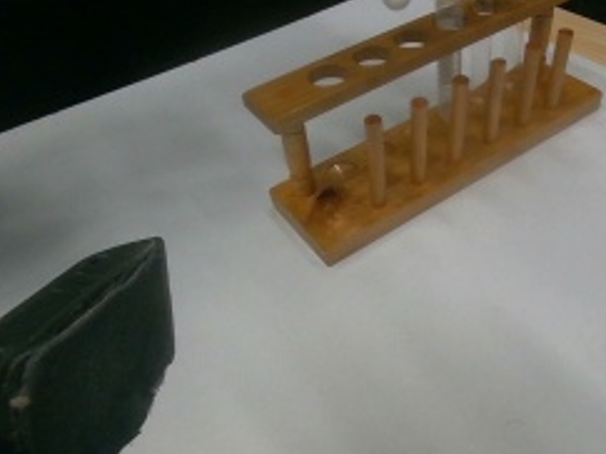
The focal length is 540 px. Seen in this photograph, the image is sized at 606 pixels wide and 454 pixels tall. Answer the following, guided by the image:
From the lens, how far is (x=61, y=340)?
0.065 metres

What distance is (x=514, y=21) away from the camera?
0.324 m

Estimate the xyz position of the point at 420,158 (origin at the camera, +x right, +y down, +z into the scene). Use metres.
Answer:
(0.069, -0.040, 0.312)

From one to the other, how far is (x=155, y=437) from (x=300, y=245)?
0.420 ft

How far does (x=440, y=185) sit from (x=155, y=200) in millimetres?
189

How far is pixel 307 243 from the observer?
323 millimetres

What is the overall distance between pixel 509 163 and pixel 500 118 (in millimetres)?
33

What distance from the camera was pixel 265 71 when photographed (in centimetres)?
48.3

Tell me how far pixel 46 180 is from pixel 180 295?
0.550 feet

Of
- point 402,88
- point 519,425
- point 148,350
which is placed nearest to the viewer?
point 148,350

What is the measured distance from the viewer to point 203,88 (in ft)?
1.556

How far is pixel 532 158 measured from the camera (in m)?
0.348

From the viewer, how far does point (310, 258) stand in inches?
12.58

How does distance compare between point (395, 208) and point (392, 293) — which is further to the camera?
point (395, 208)

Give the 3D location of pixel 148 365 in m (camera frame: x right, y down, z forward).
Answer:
(-0.022, 0.020, 0.082)

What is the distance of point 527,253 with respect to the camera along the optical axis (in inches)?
11.56

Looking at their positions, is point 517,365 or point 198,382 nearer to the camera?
point 517,365

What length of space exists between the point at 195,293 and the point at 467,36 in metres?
0.217

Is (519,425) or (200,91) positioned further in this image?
(200,91)

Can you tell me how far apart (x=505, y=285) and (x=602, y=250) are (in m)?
0.062

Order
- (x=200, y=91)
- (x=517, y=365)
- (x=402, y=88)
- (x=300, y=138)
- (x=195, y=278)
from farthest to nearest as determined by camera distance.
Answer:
(x=200, y=91), (x=402, y=88), (x=195, y=278), (x=300, y=138), (x=517, y=365)

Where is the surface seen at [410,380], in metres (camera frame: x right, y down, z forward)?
(0.051, 0.073, 0.253)

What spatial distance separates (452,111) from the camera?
0.306 m
